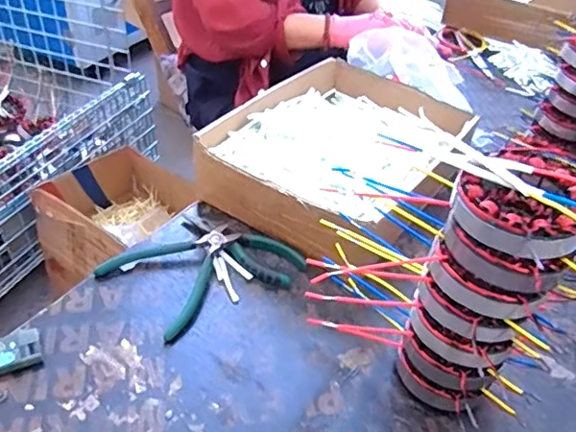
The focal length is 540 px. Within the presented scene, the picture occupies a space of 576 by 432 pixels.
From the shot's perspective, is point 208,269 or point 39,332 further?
point 208,269

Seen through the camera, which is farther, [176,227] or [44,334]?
[176,227]

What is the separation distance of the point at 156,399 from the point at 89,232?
0.67 m

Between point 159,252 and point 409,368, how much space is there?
0.29 metres

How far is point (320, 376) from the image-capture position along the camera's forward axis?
496 mm

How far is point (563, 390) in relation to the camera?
0.51 m

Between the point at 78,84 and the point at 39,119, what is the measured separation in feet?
0.53

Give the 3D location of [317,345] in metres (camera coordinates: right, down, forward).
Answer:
(0.028, 0.125, 0.523)

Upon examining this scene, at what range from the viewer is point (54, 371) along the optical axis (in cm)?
47.9

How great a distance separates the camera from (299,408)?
0.47 m

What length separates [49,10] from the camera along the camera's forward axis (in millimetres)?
1345

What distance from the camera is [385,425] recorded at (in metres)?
0.47

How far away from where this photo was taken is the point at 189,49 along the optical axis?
43.06 inches

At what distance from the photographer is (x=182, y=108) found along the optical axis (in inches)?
46.62

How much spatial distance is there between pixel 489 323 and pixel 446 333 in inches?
1.55

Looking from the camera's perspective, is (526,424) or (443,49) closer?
(526,424)

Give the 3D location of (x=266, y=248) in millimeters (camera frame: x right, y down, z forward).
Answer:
(-24, 36, 608)

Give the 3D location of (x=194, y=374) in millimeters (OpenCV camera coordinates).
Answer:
(-84, 143, 487)

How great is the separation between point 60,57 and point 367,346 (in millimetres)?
1248

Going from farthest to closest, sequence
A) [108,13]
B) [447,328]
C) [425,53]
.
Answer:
[108,13] > [425,53] > [447,328]

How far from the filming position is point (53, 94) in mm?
1492

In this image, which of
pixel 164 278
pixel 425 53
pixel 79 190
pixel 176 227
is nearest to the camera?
pixel 164 278

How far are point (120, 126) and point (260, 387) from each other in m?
1.00
